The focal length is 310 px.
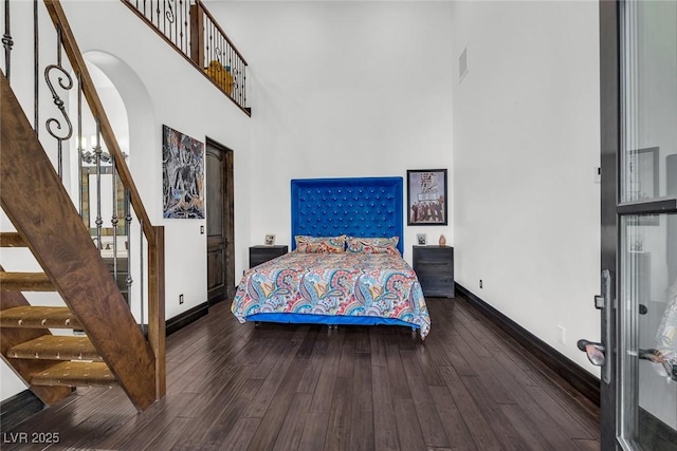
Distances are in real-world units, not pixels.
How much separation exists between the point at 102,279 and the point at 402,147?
4.54m

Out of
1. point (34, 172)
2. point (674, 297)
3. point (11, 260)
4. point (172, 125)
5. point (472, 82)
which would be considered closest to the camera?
point (674, 297)

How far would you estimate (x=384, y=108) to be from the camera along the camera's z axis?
205 inches

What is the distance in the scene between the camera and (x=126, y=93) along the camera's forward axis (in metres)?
2.94

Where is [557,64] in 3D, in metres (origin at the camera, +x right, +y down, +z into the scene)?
(1.60, -1.17, 2.24)

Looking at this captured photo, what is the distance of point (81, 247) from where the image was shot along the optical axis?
4.66 feet

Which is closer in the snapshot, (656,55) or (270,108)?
(656,55)

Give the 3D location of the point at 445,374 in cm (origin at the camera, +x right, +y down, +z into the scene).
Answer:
(80, 111, 229)

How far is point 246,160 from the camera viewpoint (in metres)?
5.24

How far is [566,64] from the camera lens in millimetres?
2152

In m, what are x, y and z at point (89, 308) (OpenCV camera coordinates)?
(-1.19, 0.40, 1.47)

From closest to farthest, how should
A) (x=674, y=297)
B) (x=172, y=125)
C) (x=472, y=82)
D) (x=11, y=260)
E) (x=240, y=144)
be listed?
(x=674, y=297), (x=11, y=260), (x=172, y=125), (x=472, y=82), (x=240, y=144)

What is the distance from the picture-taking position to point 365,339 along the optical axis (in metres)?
3.02

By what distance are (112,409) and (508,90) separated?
4077mm

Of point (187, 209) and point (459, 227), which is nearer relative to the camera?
point (187, 209)

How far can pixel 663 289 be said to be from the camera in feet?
2.67

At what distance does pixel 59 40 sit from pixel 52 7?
0.50ft

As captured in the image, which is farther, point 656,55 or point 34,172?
point 34,172

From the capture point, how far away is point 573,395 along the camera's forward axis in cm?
197

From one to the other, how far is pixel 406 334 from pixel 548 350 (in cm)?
121

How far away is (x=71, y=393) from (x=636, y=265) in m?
3.02

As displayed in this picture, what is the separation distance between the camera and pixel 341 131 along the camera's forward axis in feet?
17.2

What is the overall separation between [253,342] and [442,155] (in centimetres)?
402
